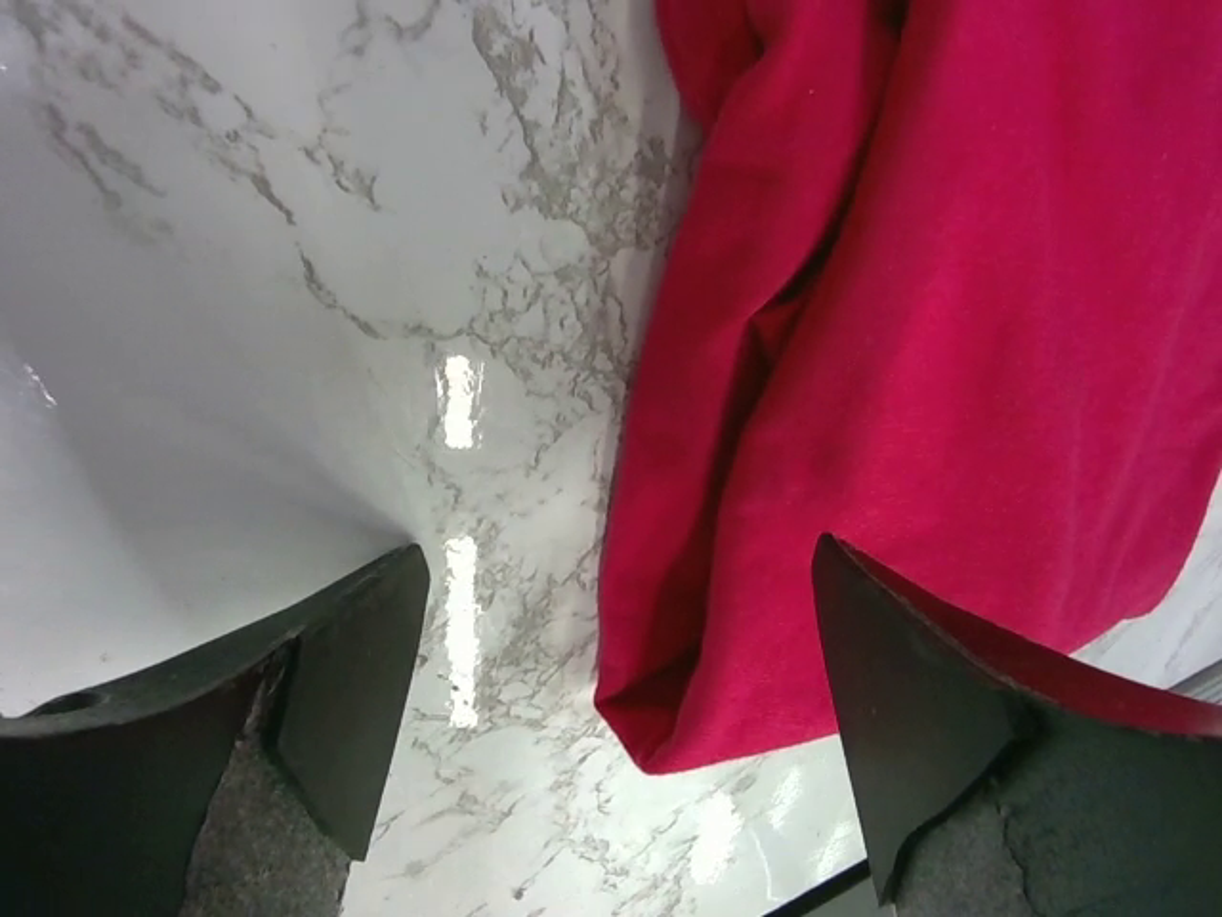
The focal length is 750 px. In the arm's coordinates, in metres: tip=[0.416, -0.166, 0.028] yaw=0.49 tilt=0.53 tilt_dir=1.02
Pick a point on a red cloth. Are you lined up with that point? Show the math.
Red cloth: at (936, 339)
Going straight down, the gripper lands at: (575, 503)
Gap right in the picture: about 0.061 m
Gap up in the picture: about 0.040 m
Picture right, in the arm's axes = (cos(yaw), sin(yaw)) = (cos(0.49), sin(0.49)) = (0.882, 0.471)
Picture up, in the arm's axes = (-sin(yaw), cos(yaw)) = (-0.471, 0.882)
Move = gap right * picture right + gap up * picture up = 0.061 * (0.882, 0.471) + 0.040 * (-0.471, 0.882) = (0.035, 0.064) m
Target = tip + move = (0.416, -0.166) + (0.035, 0.064) = (0.451, -0.102) m
Distance to move = sqrt(0.035^2 + 0.064^2) = 0.073 m
Lined up (within 0.02 m)? 0.073 >= 0.02, so no
